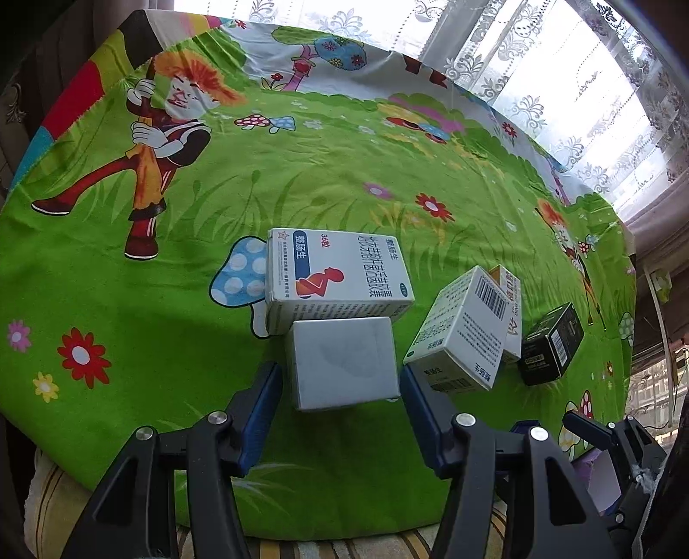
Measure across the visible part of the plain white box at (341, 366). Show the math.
True size ~ 3.3 cm
Edges: (336, 319), (346, 405)
Size in pixels = sqrt((346 - 336)**2 + (405 - 319)**2) = 87 px
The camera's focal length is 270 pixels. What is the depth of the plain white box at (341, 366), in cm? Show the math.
Depth = focal length * true size / size in pixels = 270 * 3.3 / 87 = 10.2 cm
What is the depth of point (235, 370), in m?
0.125
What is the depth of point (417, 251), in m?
0.195
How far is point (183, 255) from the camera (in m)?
0.142
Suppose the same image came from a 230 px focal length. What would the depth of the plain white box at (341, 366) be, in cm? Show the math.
Depth = focal length * true size / size in pixels = 230 * 3.3 / 87 = 8.7 cm
